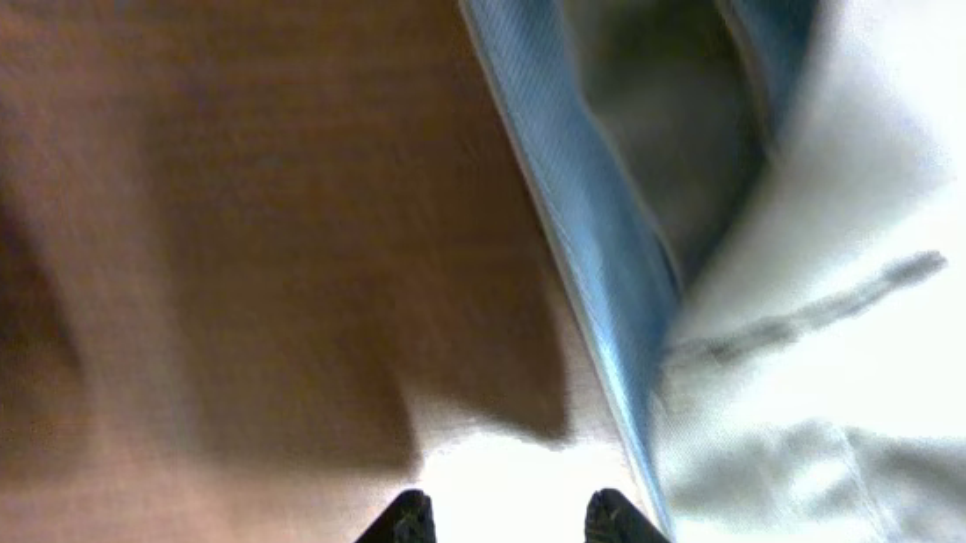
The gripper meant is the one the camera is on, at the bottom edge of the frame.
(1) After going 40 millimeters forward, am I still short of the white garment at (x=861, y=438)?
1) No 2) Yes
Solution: 1
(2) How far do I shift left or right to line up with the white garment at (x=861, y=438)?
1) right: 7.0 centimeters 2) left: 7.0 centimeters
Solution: 1
